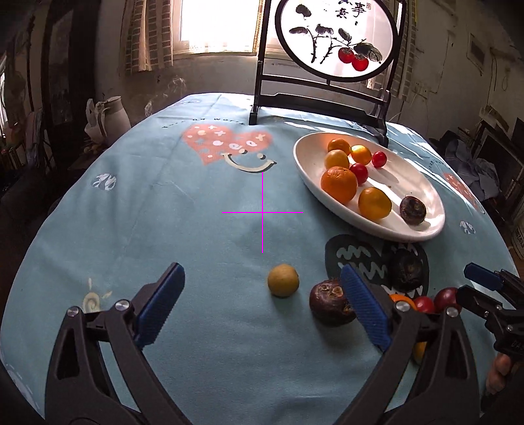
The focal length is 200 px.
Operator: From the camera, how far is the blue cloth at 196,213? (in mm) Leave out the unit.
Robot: 207
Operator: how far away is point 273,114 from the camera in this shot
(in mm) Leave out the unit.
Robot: 476
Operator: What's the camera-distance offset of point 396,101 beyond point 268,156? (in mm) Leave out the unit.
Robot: 575
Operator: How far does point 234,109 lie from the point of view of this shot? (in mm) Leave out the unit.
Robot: 485
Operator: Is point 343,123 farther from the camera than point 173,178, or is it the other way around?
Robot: point 343,123
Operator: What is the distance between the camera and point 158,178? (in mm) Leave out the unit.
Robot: 237
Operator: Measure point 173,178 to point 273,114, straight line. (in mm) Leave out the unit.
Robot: 341
